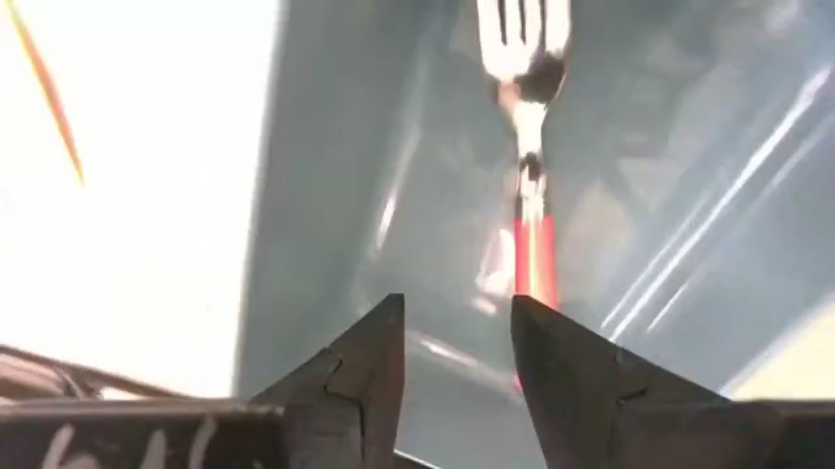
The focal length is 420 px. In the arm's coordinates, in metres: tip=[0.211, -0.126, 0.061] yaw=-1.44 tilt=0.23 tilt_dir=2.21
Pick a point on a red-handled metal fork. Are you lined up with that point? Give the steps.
Red-handled metal fork: pixel (529, 196)
Going straight down, the gripper lands at: (481, 212)
Offset right in the picture: about 0.017 m
Offset up in the picture: about 0.009 m
Picture right, in the arm's axes = (cos(yaw), sin(yaw)) = (cos(-1.44), sin(-1.44)) = (0.130, -0.991)
Picture up, in the arm's axes = (-sin(yaw), cos(yaw)) = (0.991, 0.130)
Move = offset right * picture right + offset up * picture up = 0.017 * (0.130, -0.991) + 0.009 * (0.991, 0.130) = (0.011, -0.016) m
New position = tip + move = (0.211, -0.126) + (0.011, -0.016) = (0.222, -0.142) m
Distance to move = sqrt(0.011^2 + (-0.016)^2) = 0.019 m
Lined up (within 0.02 m)? 0.019 < 0.02, so yes
